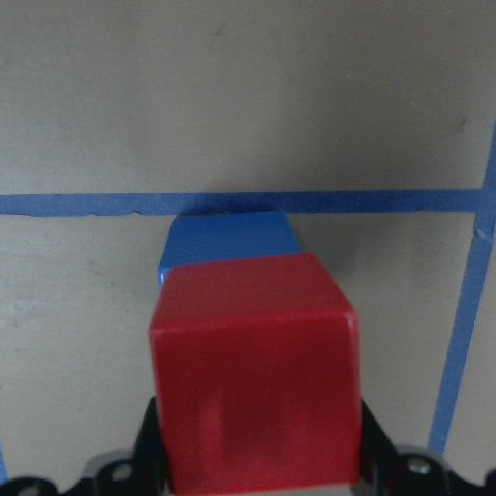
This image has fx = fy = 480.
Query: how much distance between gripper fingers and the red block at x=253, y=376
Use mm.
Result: 48
